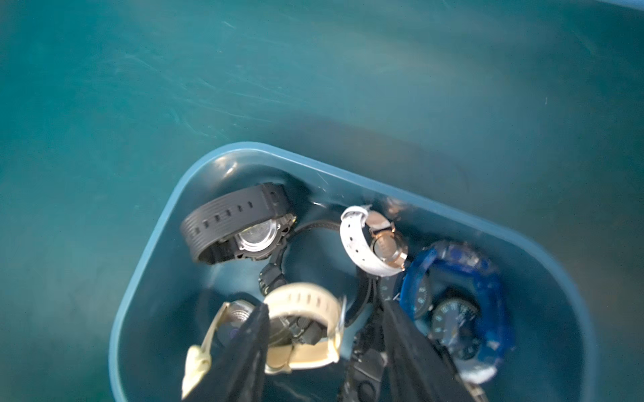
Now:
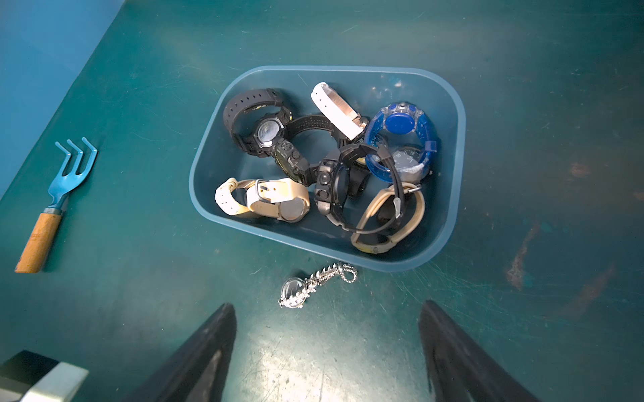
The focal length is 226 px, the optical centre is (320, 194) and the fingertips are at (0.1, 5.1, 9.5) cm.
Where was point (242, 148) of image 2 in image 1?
[212, 259]
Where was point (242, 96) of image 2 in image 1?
[218, 208]
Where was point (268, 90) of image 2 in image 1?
[264, 189]
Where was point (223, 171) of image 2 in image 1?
[176, 293]
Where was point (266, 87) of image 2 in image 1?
[261, 177]
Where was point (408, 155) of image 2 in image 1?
[458, 311]
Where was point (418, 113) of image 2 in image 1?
[490, 270]
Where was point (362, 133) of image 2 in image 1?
[401, 274]
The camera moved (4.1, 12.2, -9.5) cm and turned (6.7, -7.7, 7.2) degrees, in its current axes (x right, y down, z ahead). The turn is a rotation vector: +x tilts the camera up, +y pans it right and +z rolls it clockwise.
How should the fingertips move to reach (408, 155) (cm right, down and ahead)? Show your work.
Match in image 1: (458, 311)
Lens distortion: small
With the camera's turn undone = (458, 311) rotated by (-6.7, 7.7, -7.2) degrees = (535, 338)
Disparity in y = 338 - 155 = 183 px
Pixels from centre = 338 - 194 = 144 px
Depth = (focal length · move down - pixels from centre · move ahead) / disparity = (226 · 12.2 - 144 · (-9.5)) / 183 = (2757.2 - (-1368)) / 183 = 4125.2 / 183 = 22.5 cm
Right of the camera ≈ 8.8 cm
Down from the camera ≈ -3.6 cm
From the fingertips = (right, down, depth) - fingertips = (8.8, -3.6, 22.5) - (0.1, 5.1, 9.5) = (8.7, -8.7, 13.0) cm
Between the fingers? no
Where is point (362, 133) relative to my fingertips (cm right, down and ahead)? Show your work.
Match in image 1: (401, 274)
Lens distortion: small
With the camera's turn undone = (401, 274) rotated by (-6.7, 7.7, -7.2) degrees = (455, 297)
Disparity in y = 297 - 133 = 164 px
Pixels from centre = 297 - 194 = 103 px
Depth = (focal length · move down - pixels from centre · move ahead) / disparity = (226 · 12.2 - 103 · (-9.5)) / 164 = (2757.2 - (-978.5)) / 164 = 3735.7 / 164 = 22.8 cm
Right of the camera ≈ 4.3 cm
Down from the camera ≈ -5.7 cm
From the fingertips = (right, down, depth) - fingertips = (4.3, -5.7, 22.8) - (0.1, 5.1, 9.5) = (4.2, -10.8, 13.3) cm
Between the fingers? no
